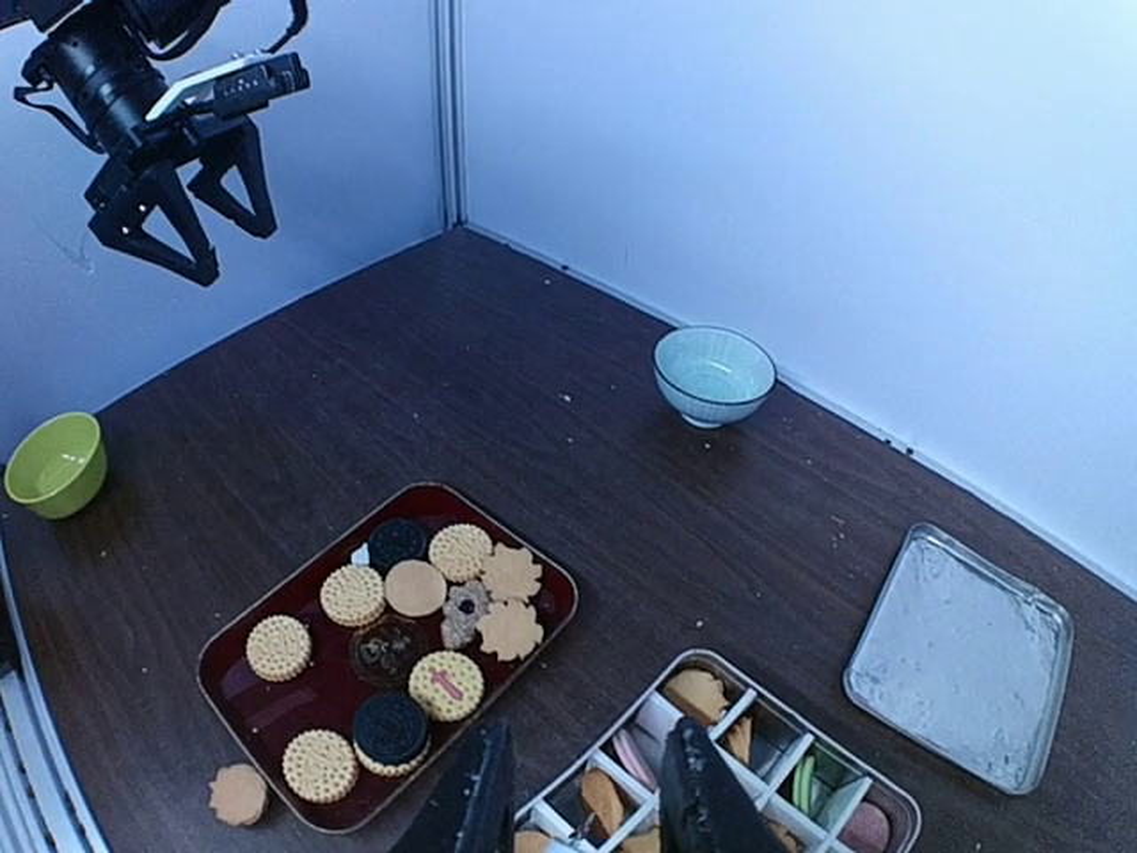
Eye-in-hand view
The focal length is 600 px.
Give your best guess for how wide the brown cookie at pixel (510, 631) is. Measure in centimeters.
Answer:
3.8 centimeters
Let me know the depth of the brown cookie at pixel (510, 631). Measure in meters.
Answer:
0.375 meters
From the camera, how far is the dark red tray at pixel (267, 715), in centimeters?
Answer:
32.6 centimeters
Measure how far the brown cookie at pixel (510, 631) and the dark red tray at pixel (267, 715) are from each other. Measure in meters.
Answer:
0.176 meters
